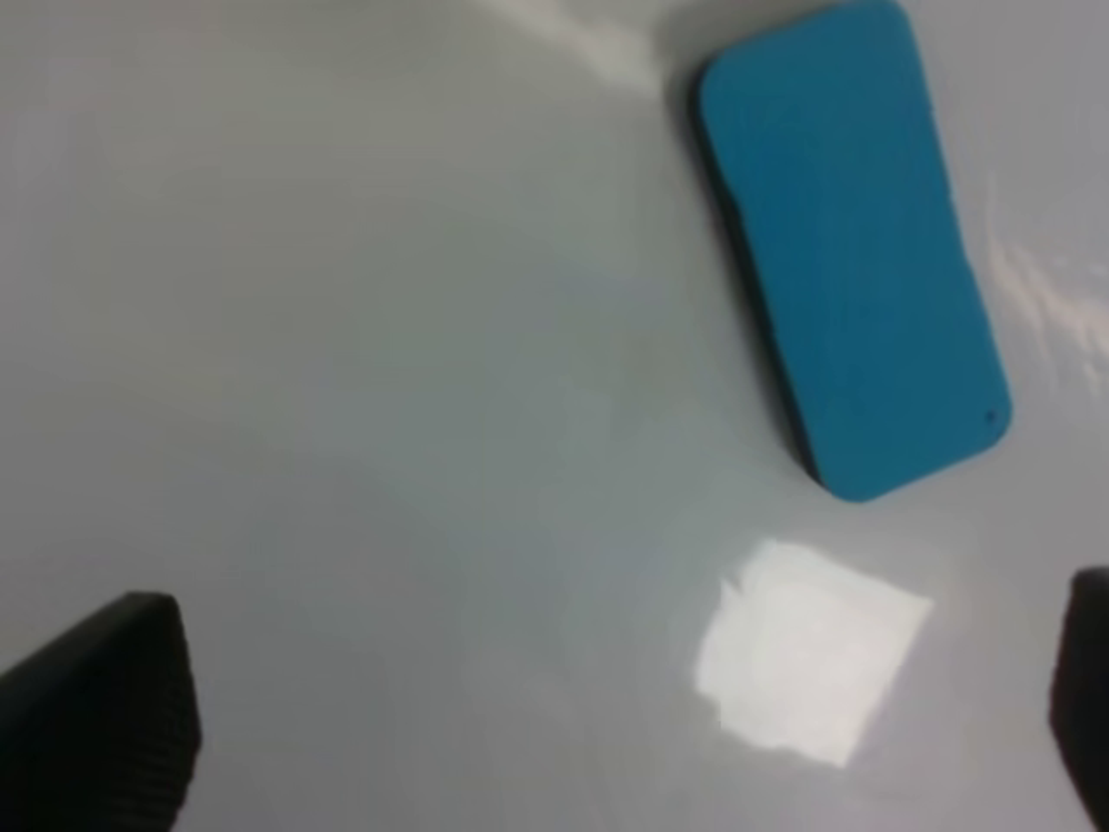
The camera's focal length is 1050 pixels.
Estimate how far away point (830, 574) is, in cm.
27.4
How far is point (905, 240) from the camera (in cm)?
24.6
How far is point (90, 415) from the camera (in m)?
0.241
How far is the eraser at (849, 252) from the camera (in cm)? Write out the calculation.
Real size ≈ 5.1 cm
Endpoints: (745, 287), (957, 217)
Apparent size = √((957 - 745)² + (287 - 217)²) = 223 px
Depth = focal length · real size / apparent size = 1050 · 5.1 / 223 = 24.0 cm
